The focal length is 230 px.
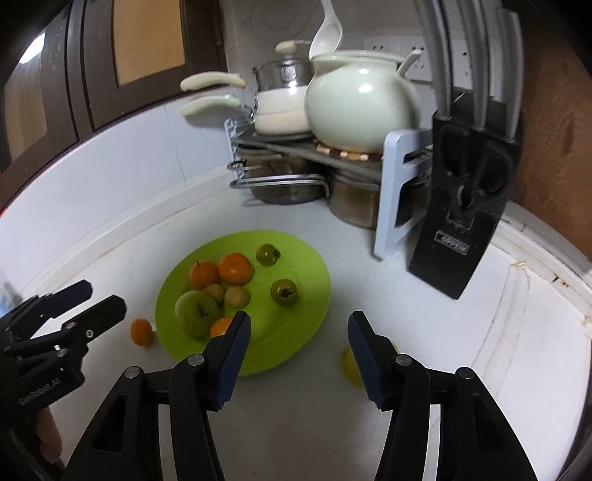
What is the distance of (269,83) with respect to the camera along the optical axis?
31.8 cm

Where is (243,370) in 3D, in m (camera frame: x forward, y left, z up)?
(0.185, 0.051, -0.106)

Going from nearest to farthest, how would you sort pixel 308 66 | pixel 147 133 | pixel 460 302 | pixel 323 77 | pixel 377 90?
pixel 377 90 < pixel 323 77 < pixel 460 302 < pixel 308 66 < pixel 147 133

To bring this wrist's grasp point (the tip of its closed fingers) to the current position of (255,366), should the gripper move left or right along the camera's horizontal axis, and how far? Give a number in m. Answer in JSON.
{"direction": "left", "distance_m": 0.041}

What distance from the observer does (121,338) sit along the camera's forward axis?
22.8 centimetres

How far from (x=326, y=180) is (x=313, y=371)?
291mm

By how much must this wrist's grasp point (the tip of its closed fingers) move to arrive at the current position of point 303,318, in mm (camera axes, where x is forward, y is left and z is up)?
(98, -4, -28)

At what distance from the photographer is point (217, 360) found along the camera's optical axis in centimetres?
7.7

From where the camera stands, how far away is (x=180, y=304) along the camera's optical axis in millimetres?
207

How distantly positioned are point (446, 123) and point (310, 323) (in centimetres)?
22.5

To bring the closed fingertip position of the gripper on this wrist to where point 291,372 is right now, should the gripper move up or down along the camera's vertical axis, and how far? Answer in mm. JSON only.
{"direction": "down", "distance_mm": 77}

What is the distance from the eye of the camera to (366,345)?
8.6 centimetres

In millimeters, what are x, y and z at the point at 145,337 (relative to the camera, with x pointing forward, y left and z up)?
(214, 183, -99)

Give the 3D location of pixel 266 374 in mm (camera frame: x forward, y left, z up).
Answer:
(198, 32, -116)

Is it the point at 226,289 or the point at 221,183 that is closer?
the point at 226,289

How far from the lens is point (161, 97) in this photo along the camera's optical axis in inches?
14.22

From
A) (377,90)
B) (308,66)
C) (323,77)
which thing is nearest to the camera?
(377,90)

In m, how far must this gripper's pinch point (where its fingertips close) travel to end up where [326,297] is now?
0.11

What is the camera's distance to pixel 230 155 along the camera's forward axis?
501mm

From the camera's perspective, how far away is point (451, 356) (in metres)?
0.18

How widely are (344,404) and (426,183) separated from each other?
1.022ft

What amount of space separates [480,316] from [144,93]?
2.418 ft

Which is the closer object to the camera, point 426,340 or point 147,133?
point 426,340

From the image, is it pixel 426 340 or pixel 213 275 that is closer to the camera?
pixel 426 340

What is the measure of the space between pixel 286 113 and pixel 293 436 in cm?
42.7

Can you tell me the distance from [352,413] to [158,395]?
0.17 metres

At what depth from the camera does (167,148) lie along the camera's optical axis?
1.296 ft
